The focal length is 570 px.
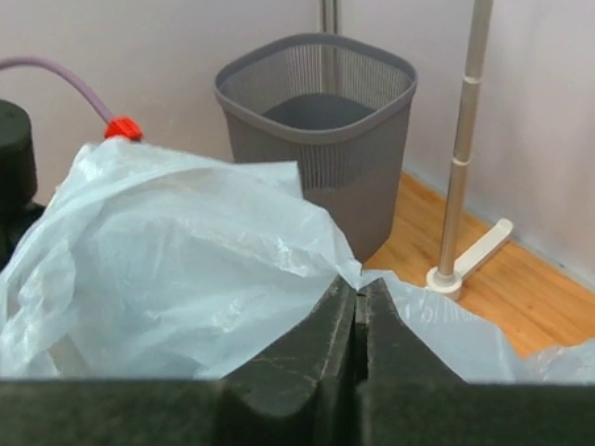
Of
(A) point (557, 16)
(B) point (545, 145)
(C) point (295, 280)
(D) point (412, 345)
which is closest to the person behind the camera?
(D) point (412, 345)

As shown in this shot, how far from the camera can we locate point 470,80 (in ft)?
2.017

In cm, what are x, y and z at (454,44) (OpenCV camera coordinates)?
(25.2, -28.6, 87.1)

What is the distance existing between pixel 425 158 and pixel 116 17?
0.568m

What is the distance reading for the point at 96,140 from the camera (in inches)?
36.91

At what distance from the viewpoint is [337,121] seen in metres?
0.961

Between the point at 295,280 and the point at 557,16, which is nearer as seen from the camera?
the point at 295,280

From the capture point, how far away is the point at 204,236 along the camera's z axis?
0.626 feet

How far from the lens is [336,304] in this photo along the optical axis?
0.380 feet

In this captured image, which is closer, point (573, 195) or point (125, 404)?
point (125, 404)

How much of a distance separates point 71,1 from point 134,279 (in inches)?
28.75

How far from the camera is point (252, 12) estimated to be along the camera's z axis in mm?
979

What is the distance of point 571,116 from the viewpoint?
76.2 centimetres

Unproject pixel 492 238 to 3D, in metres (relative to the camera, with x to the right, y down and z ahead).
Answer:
(0.330, 0.027, 0.917)

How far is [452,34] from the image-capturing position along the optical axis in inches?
34.13

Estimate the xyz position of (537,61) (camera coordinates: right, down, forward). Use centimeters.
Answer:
(34.5, -23.3, 76.7)

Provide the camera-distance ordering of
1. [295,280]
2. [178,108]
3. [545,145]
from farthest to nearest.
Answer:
[178,108] → [545,145] → [295,280]

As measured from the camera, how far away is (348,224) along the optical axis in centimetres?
82.3

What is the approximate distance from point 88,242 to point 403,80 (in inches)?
26.62

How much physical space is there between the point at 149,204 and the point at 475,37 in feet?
1.599

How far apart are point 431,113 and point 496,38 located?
20.9cm

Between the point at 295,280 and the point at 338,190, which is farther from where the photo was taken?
the point at 338,190

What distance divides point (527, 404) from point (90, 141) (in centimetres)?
96.5
